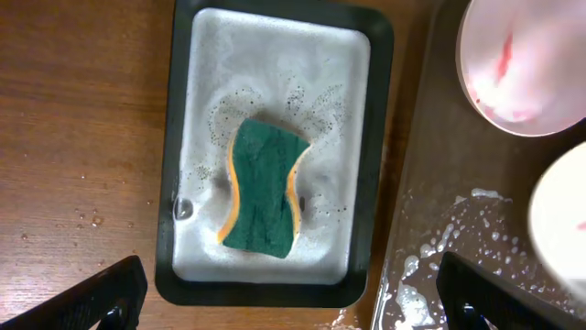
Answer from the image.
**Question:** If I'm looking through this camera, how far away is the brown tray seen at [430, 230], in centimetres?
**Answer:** 32.3 cm

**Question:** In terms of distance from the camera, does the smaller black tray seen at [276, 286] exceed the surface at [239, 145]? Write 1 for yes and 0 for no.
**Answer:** 1

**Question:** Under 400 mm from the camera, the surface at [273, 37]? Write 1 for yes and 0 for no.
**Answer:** 1

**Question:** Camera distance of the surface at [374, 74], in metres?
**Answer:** 0.300 m

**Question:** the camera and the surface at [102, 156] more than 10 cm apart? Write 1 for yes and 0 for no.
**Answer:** 1

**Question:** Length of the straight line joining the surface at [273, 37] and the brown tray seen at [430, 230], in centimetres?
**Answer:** 26.0 cm

